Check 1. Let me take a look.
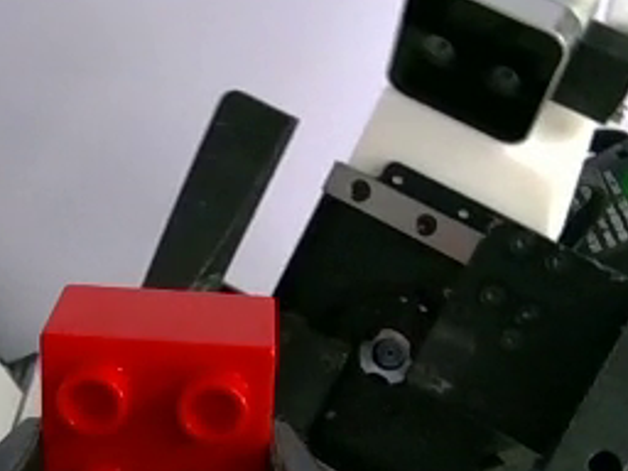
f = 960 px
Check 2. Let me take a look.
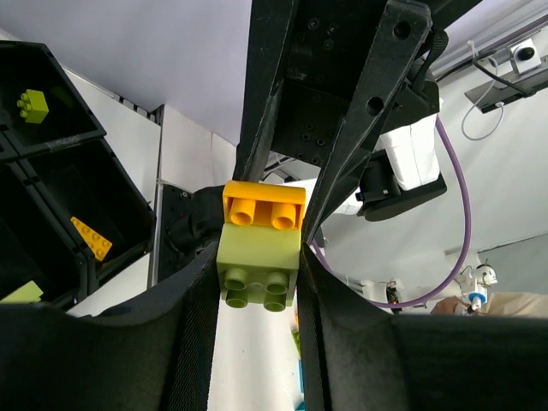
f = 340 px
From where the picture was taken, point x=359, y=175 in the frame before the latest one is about 26.2 cm away.
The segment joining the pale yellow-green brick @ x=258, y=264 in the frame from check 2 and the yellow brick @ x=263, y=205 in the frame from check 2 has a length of 2.5 cm.
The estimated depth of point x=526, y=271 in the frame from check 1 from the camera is 24.1 cm.
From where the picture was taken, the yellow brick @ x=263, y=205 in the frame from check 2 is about 13.7 cm away.
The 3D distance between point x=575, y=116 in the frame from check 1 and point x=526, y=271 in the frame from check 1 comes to 4.4 cm.
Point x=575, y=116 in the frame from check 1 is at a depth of 25.6 cm.
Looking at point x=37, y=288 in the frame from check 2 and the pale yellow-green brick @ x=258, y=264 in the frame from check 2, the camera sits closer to the pale yellow-green brick @ x=258, y=264 in the frame from check 2.
